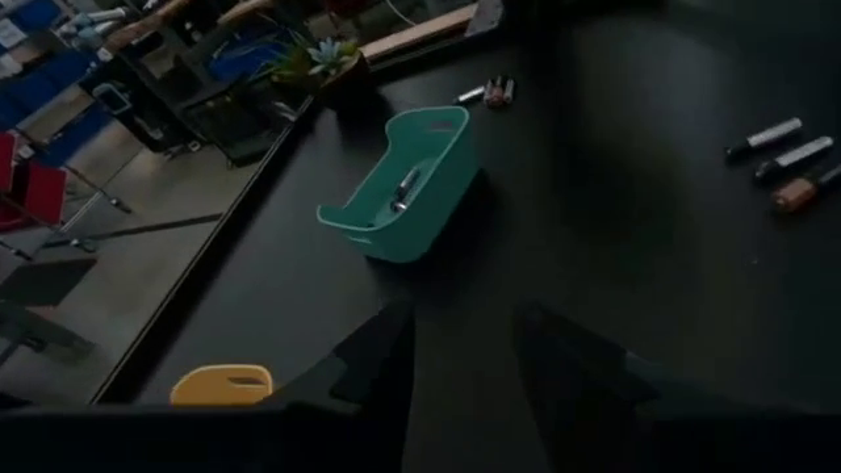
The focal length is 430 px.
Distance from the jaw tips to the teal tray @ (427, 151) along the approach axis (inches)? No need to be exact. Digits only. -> 14
